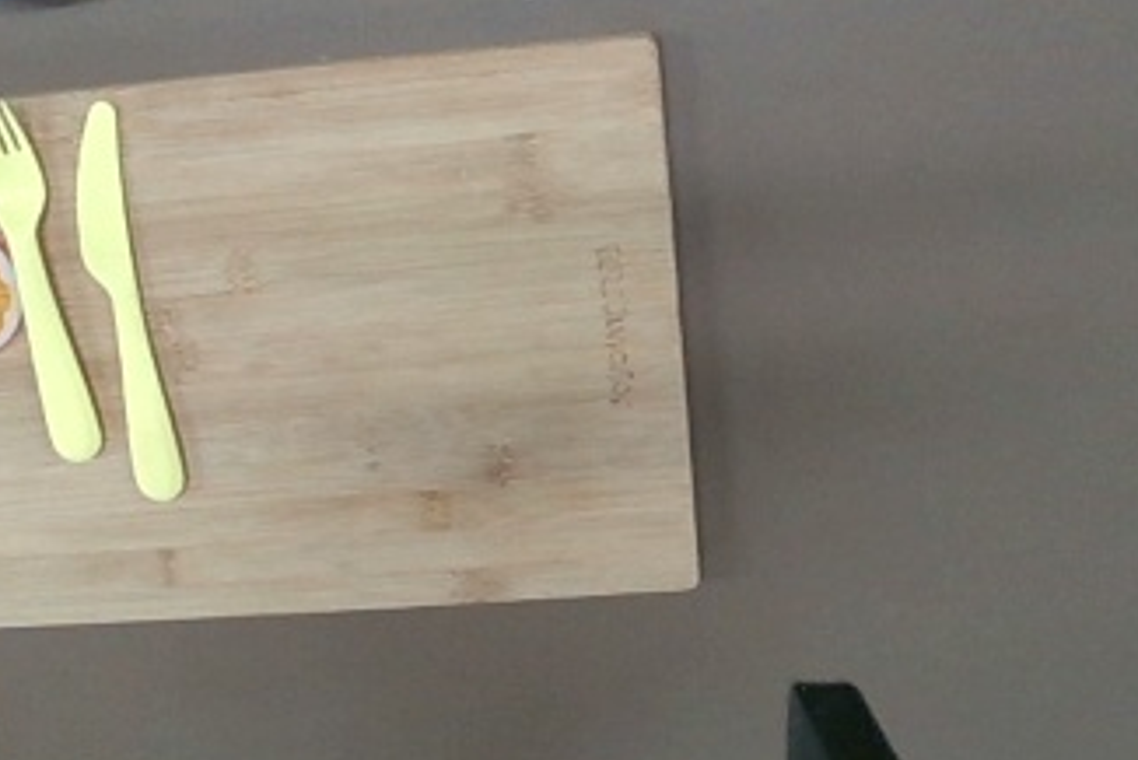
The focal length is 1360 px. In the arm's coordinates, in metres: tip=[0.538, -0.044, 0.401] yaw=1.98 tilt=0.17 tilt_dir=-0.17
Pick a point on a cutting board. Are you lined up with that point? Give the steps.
Cutting board: at (309, 323)
Where the gripper would land: (543, 127)
Offset right in the picture ≈ -0.100 m
Offset up in the picture ≈ -0.083 m
Picture right, in the arm's axes = (cos(yaw), sin(yaw)) = (cos(1.98), sin(1.98)) = (-0.398, 0.917)
Picture up, in the arm's axes = (-sin(yaw), cos(yaw)) = (-0.917, -0.398)
Move = offset right · picture right + offset up · picture up = -0.100 · (-0.398, 0.917) + (-0.083) · (-0.917, -0.398) = (0.116, -0.059) m
New position = tip + move = (0.538, -0.044) + (0.116, -0.059) = (0.654, -0.103) m
Distance to move = √(0.116² + (-0.059)²) = 0.130 m
Lined up (within 0.02 m)? 0.130 ≥ 0.02, so no
